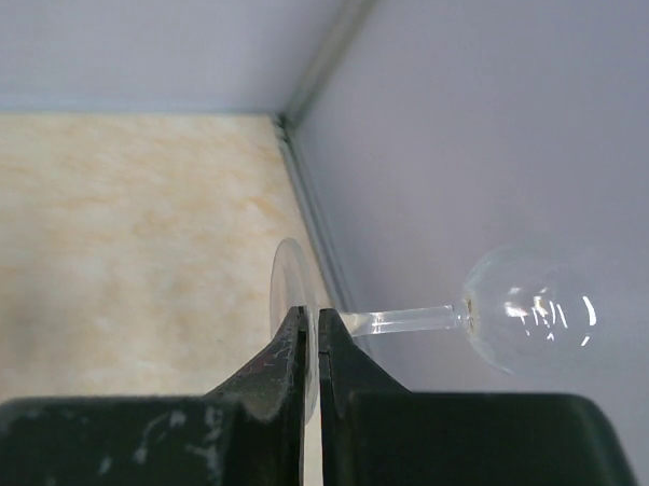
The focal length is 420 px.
Query: What distance separates point (472, 251) from the camera?
Result: Around 17.7 inches
Query: Which of these is closer to the viewer: point (329, 12) or point (12, 55)?
Result: Point (12, 55)
Query: Could you estimate how far point (480, 35) is from the camera?
Result: Around 16.1 inches
Query: the camera and point (548, 86) more than 30 inches apart? True or false?
Result: False
Query: Estimate how far from the lens point (292, 200) is.
Result: Around 26.3 inches
